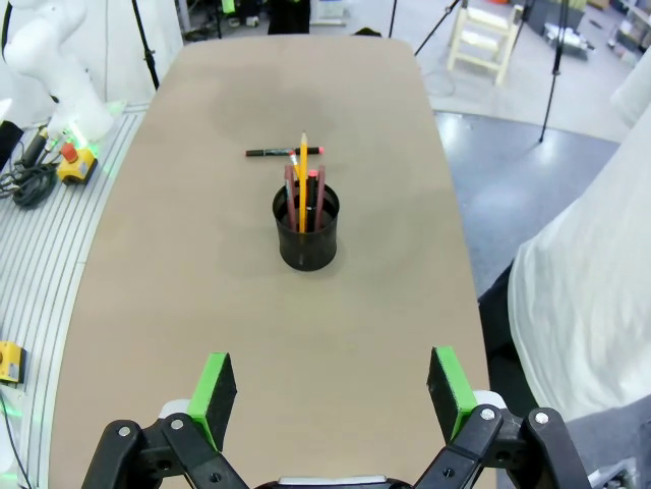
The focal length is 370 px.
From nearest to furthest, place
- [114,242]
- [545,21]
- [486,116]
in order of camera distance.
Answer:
1. [114,242]
2. [486,116]
3. [545,21]

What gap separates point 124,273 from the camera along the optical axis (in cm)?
50.5

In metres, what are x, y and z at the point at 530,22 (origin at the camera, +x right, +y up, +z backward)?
(2.203, 2.510, -3.001)

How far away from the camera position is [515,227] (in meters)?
1.728

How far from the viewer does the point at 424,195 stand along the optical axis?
58.6 cm

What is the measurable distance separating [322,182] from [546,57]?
355.9 cm

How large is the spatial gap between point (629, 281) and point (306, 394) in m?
0.434

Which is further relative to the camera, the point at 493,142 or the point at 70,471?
the point at 493,142

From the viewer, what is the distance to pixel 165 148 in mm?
632

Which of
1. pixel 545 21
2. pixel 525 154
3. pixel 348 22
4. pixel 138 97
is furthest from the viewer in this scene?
pixel 545 21

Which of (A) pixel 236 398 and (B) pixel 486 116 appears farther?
(B) pixel 486 116

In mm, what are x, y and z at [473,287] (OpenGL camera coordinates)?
(212, -47, -505)

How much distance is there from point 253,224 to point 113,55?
0.952 meters

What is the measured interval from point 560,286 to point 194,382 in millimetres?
543

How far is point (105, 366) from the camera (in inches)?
17.08

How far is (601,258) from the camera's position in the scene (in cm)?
40.1

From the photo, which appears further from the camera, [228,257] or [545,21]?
[545,21]

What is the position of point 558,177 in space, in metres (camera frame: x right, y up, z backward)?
(1.424, 0.475, -1.926)

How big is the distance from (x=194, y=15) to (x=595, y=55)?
4282 mm

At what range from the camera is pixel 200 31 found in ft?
8.159

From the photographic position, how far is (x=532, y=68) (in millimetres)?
2552

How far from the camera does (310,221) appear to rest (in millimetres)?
488

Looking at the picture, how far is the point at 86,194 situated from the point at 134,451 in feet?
2.810
